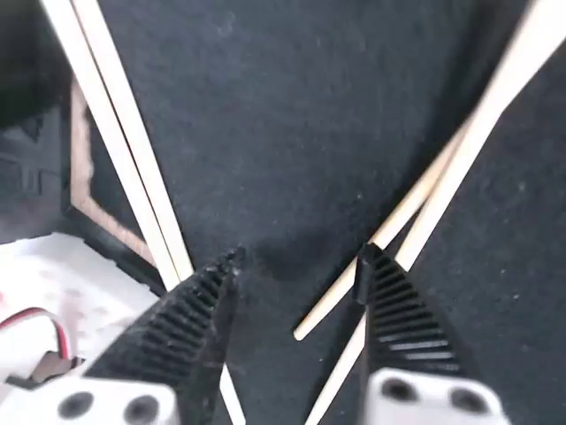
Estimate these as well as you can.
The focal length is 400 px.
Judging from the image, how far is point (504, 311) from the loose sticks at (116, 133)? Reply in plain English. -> Straight-line distance, point (504, 311) to the loose sticks at (116, 133): 149 mm.
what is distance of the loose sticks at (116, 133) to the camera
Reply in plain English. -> The camera's distance to the loose sticks at (116, 133) comes out to 122 mm.
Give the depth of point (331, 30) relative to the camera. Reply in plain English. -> From the look of it, point (331, 30) is 109 mm from the camera.
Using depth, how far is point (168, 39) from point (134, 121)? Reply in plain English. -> A string stretched from point (168, 39) to point (134, 121) would measure 26 mm.
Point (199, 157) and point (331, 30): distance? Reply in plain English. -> Measured point to point, point (199, 157) and point (331, 30) are 54 mm apart.
